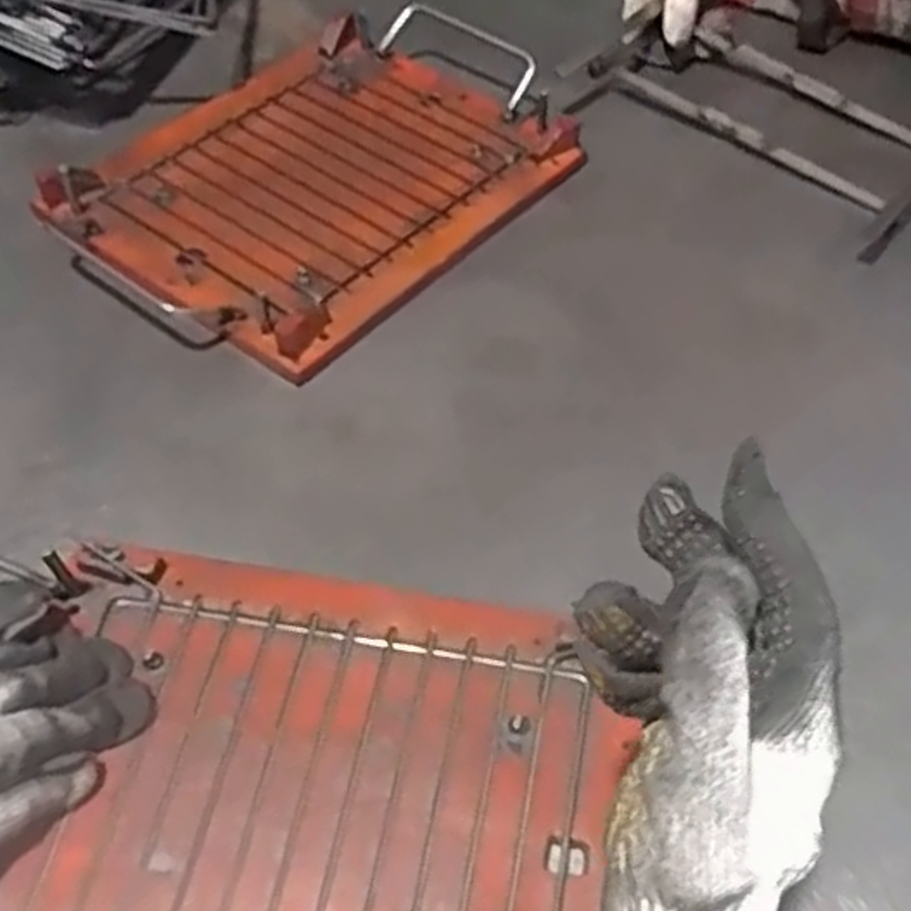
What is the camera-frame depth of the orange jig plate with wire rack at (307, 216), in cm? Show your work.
Edges: (138, 311), (490, 37)
Real size across the line of sight ≈ 31.8 cm
Size in pixels = √((490 − 138)² + (311 − 37)²) = 446 px
Focal length ≈ 1050 px
Depth = focal length × real size / size in pixels = 1050 × 31.8 / 446 = 74.9 cm
